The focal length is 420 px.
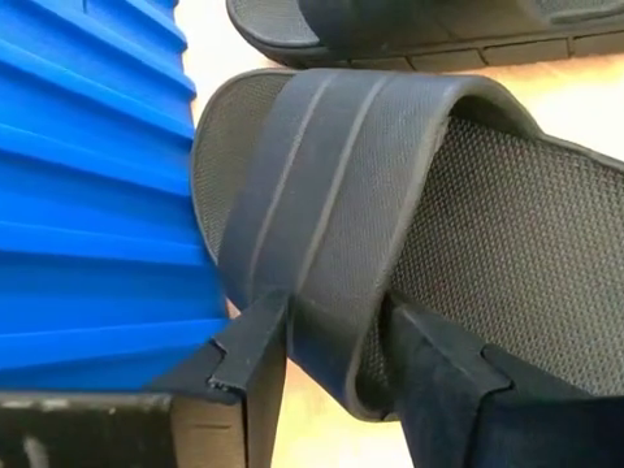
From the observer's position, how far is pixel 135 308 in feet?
0.51

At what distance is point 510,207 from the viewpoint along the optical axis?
123mm

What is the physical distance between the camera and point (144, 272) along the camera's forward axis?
0.16 m

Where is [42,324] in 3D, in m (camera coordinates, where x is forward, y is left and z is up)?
(0.125, 0.083, -0.028)

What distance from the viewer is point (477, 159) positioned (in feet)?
0.41

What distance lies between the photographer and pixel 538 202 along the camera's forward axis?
0.12 metres

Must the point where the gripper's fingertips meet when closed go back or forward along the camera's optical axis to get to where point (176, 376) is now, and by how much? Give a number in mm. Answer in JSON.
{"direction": "back", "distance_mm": 48}

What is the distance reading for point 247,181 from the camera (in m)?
0.13

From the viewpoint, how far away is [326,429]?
163 millimetres

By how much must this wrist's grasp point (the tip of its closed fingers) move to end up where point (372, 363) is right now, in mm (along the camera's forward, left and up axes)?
(2, -11, -14)

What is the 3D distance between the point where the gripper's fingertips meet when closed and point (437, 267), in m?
0.04

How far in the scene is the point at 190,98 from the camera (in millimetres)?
223

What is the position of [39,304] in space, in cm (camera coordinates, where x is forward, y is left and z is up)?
(12.6, 8.5, -2.2)

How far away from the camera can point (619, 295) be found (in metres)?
0.11

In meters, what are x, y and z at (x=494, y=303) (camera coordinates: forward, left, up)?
(0.124, -0.053, -0.020)

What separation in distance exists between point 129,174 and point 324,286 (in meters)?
0.11

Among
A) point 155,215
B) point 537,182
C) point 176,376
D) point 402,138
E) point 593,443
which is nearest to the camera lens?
point 593,443

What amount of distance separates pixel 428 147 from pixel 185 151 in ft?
0.48

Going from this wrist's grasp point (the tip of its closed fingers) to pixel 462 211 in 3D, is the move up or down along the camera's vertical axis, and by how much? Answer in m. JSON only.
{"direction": "up", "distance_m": 0.027}

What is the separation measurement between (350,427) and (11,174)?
0.15 meters

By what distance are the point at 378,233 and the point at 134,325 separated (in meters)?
0.10

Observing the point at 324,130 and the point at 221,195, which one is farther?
the point at 221,195

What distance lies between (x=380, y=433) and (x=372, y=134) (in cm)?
11.1

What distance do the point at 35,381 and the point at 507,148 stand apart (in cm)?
15.2

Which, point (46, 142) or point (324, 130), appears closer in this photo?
point (324, 130)

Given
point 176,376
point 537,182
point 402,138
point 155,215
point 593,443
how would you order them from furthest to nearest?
point 155,215
point 537,182
point 402,138
point 176,376
point 593,443

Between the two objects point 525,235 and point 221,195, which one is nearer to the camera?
point 525,235
